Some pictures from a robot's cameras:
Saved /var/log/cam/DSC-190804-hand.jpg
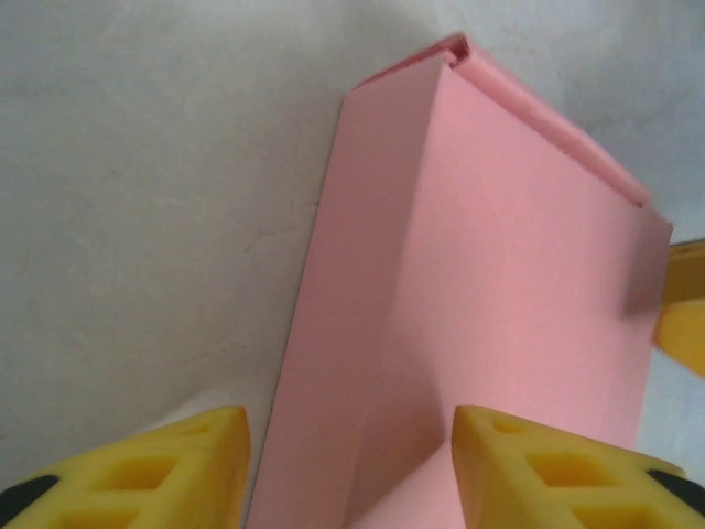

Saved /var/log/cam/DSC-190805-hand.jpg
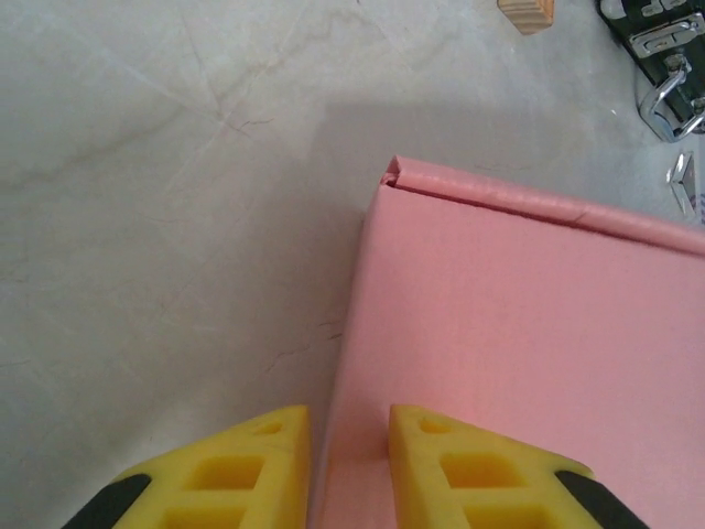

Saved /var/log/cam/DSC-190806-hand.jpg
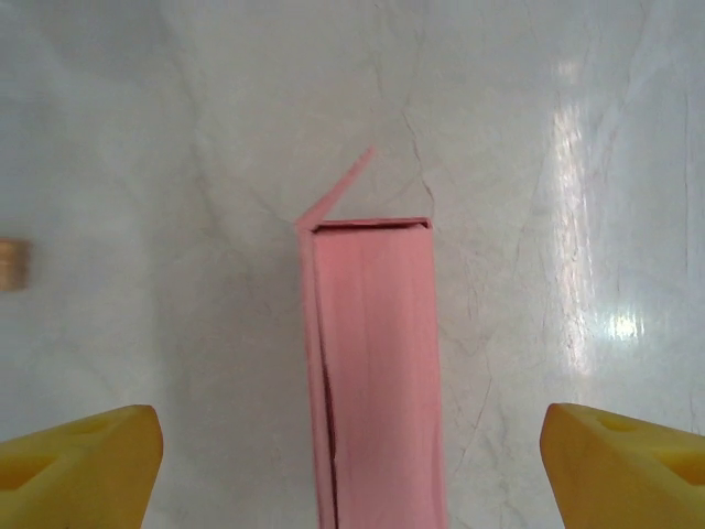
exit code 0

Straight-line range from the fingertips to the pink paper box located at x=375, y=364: five centimetres.
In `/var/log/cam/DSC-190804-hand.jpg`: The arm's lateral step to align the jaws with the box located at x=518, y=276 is four centimetres to the right.
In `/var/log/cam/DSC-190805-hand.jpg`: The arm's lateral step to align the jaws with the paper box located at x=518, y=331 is four centimetres to the right.
